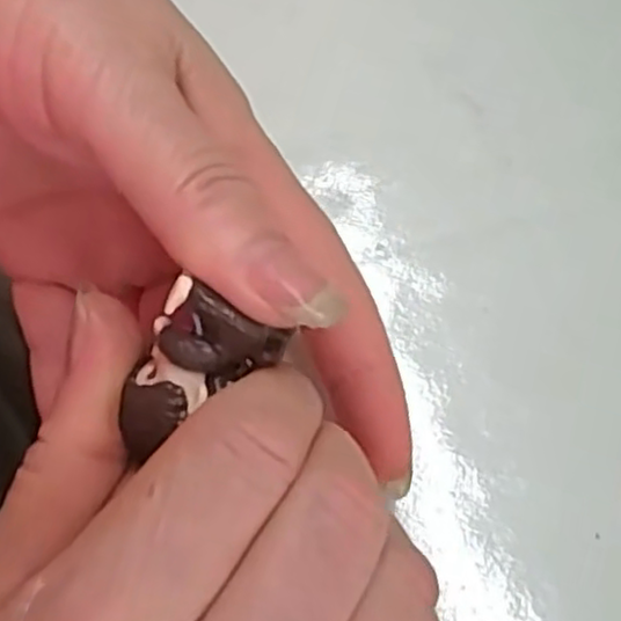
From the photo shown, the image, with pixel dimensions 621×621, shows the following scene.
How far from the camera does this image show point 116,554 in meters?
0.128

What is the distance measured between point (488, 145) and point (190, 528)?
15.9 centimetres

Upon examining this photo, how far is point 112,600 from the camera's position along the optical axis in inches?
4.95

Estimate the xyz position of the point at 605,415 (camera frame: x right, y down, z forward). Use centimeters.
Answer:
(7.5, 2.6, 20.4)

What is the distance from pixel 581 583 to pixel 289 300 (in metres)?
0.103

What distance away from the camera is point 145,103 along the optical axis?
0.145 meters

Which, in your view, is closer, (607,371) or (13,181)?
(13,181)

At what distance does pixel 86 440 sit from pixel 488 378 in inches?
4.08

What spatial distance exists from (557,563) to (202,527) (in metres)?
0.099

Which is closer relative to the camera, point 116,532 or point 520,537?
point 116,532

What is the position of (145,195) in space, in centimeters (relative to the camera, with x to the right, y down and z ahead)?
(-3.0, -2.1, 14.4)

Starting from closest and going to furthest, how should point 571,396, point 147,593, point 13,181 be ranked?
point 147,593 → point 13,181 → point 571,396

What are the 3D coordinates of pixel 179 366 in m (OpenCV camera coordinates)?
(-0.024, 0.010, 0.150)

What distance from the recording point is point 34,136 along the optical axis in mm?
154

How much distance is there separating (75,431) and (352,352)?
0.062 m

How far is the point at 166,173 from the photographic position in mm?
143

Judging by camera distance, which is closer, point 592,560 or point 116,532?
point 116,532

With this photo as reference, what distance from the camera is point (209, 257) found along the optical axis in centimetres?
14.3

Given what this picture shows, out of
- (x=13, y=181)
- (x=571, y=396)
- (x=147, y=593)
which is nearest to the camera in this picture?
(x=147, y=593)

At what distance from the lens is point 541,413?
0.671ft

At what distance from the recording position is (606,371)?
0.685 feet

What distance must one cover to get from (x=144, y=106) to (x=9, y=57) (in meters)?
0.026

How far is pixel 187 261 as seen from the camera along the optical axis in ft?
0.472
